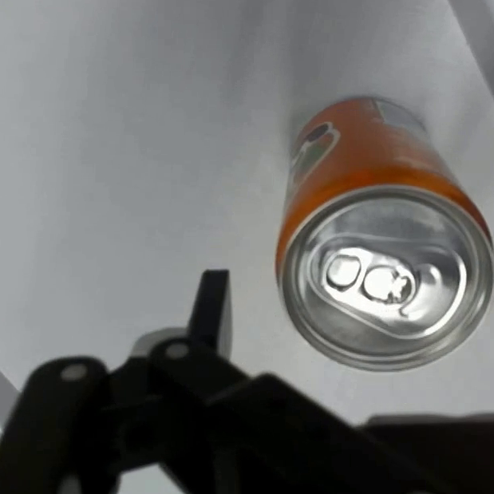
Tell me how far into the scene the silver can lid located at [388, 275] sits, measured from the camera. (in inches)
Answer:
5.8 in
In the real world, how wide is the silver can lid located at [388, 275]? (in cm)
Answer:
5.2 cm
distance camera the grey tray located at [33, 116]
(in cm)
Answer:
24.2 cm
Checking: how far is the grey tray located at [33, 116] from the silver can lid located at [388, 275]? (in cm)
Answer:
17.1 cm
